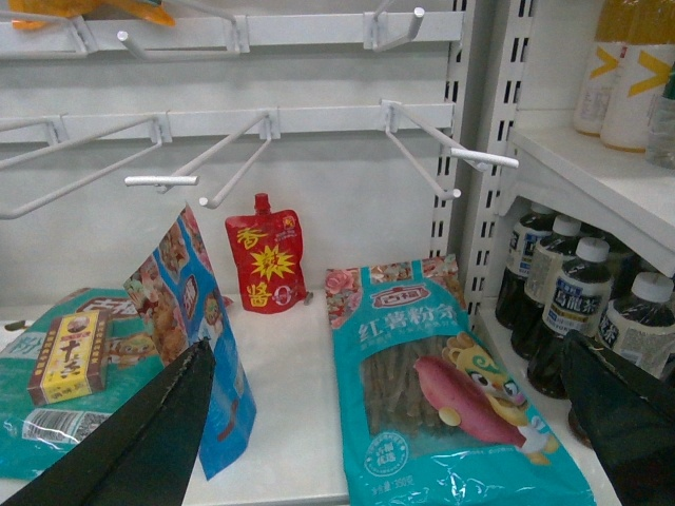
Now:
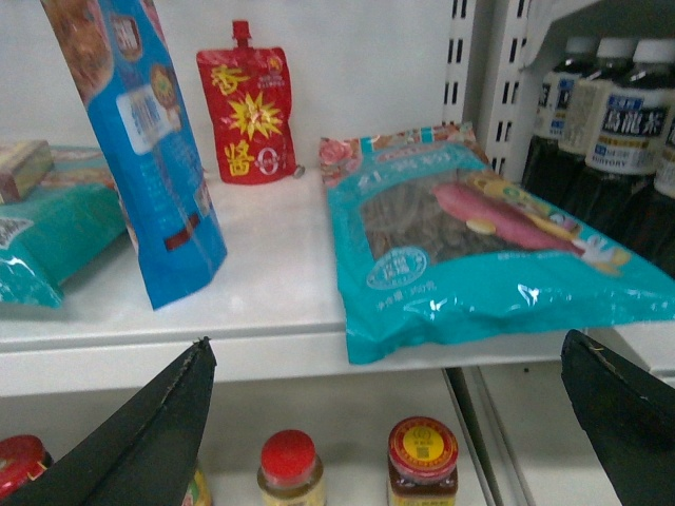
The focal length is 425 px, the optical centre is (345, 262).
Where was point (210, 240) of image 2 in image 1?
[245, 412]
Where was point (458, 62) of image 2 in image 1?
[443, 207]
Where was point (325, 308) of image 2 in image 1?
[334, 478]
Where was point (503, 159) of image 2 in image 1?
[483, 278]
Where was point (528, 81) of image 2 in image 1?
[502, 223]
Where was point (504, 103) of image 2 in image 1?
[483, 237]
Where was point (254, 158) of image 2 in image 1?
[271, 294]
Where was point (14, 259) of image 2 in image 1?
hidden
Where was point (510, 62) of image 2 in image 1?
[487, 207]
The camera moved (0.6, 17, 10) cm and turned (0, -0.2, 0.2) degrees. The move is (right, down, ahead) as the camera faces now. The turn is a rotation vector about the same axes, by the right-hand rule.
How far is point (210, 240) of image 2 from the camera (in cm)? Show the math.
Match in image 1: (245, 412)
Lens distortion: small
Without the rotation = (245, 412) rotated by (0, 0.2, -0.2) degrees = (247, 412)
Disparity in y = 412 − 240 = 172 px
Pixels from centre = 412 − 262 = 150 px
Depth = (focal length × move down − pixels from centre × move ahead) / disparity = (425 × 17 − 150 × 10) / 172 = (7225 − 1500) / 172 = 5725 / 172 = 33.3 cm
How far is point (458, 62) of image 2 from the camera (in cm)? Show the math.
Match in image 1: (443, 207)
Lens distortion: small
Without the rotation = (443, 207) rotated by (0, 0.2, -0.2) degrees = (444, 207)
Disparity in y = 207 − 62 = 145 px
Pixels from centre = 207 − 262 = -55 px
Depth = (focal length × move down − pixels from centre × move ahead) / disparity = (425 × 17 − (-55) × 10) / 145 = (7225 − (-550)) / 145 = 7775 / 145 = 53.6 cm
